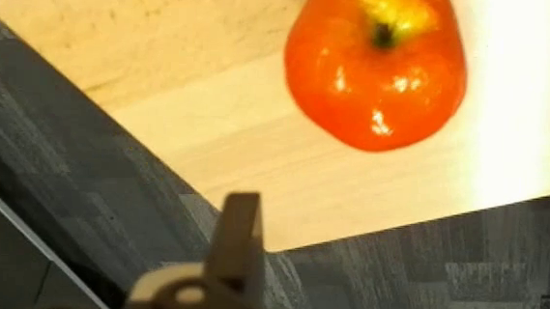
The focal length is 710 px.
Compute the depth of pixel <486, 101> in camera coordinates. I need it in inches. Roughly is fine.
14
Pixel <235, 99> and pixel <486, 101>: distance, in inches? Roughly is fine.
5
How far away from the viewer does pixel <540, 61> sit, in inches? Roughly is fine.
13
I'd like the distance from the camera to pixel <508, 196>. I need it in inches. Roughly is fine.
16
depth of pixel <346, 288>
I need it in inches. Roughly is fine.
76
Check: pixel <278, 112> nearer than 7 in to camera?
Nope.
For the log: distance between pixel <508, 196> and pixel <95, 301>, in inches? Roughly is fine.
81
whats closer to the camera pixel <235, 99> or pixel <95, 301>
pixel <235, 99>
